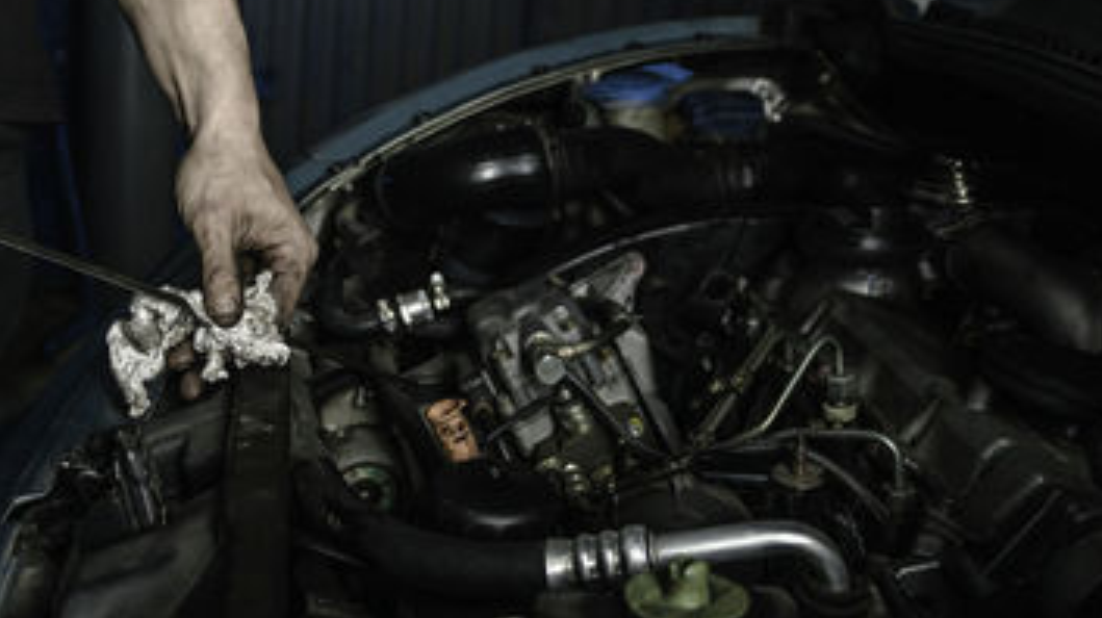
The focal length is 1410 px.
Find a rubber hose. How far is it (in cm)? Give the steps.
Pixel: (588, 170)
Edge pixels: (376, 182), (838, 157)
Span in pixels = sqrt((838 - 376)**2 + (182 - 157)**2) = 463 px
Real span ~ 42.0 cm
Depth = focal length * real span / span in pixels = 1410 * 42.0 / 463 = 127.9 cm
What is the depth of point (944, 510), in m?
1.004
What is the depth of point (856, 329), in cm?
116.0
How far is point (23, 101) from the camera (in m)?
1.332
